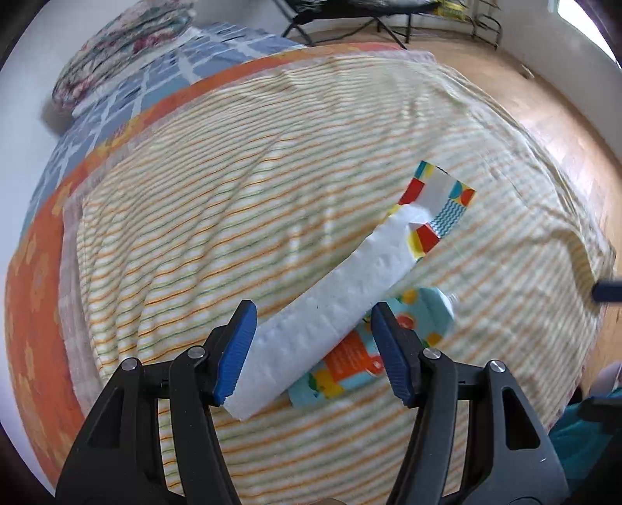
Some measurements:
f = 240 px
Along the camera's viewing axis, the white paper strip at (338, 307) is 4.6 in out.
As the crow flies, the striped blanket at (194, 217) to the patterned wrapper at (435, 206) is 6.6 in.
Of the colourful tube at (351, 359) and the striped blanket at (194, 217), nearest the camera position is the colourful tube.
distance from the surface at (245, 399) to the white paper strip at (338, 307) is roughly 2.8 in
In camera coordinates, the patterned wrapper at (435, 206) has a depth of 5.1 in.
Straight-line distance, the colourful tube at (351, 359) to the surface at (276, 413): 2.1 in.
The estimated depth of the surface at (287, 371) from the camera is 4.3 in.
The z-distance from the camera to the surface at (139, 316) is 5.3 in.
